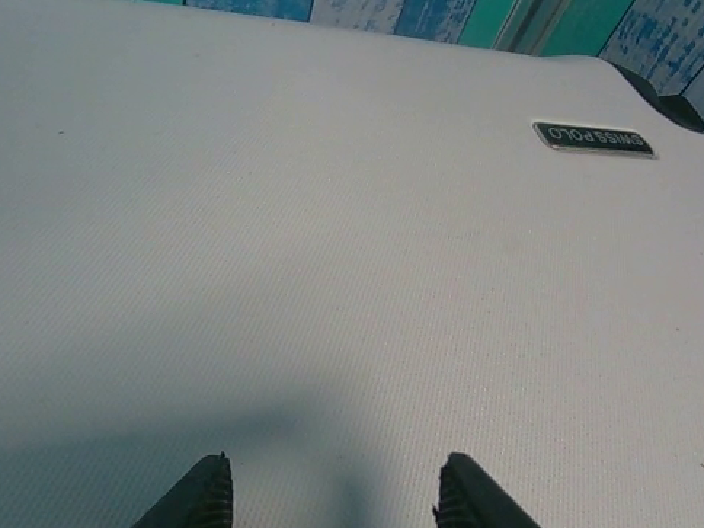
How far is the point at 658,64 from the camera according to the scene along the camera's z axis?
50.6cm

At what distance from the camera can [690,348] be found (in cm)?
16.9

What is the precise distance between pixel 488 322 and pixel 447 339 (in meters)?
0.01

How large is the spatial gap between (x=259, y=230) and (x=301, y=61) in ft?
0.29

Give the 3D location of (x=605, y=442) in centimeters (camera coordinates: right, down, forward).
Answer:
(6.1, 4.3, 13.7)

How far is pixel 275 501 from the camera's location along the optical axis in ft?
0.35

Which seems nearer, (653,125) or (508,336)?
(508,336)

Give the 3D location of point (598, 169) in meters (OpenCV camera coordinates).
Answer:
(0.093, -0.035, 0.217)

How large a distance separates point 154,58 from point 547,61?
0.588 ft

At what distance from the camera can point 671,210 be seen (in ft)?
0.70

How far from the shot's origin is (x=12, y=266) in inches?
4.80

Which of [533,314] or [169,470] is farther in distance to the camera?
[533,314]

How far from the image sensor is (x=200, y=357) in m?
0.12

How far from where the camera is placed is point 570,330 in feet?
0.52

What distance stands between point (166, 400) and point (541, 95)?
20.3cm

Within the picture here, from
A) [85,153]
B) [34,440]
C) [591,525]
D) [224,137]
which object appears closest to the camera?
[34,440]

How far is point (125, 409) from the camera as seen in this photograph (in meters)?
0.11

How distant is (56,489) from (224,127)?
0.11 metres

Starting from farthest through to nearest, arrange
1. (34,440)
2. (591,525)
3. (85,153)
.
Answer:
(85,153) → (591,525) → (34,440)

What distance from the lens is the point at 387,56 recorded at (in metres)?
0.23

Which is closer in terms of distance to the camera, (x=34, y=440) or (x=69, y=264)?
(x=34, y=440)

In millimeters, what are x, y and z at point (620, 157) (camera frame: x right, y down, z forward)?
(106, -42, 228)

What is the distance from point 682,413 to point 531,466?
54 millimetres
